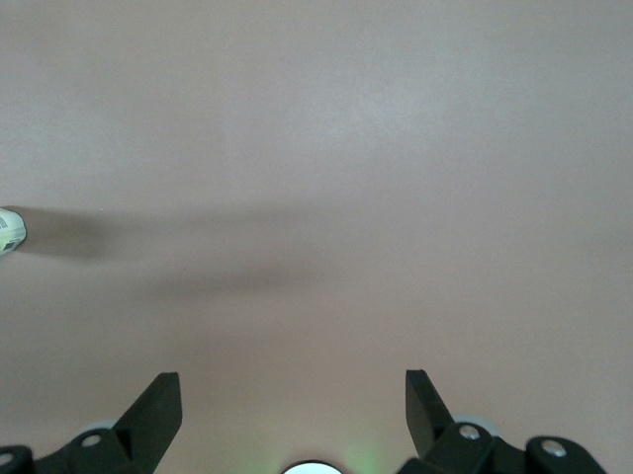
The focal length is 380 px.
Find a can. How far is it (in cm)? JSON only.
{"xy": [8, 232], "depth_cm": 56.6}
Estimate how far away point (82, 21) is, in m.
0.544
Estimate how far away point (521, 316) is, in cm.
64.8
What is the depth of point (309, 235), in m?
0.615
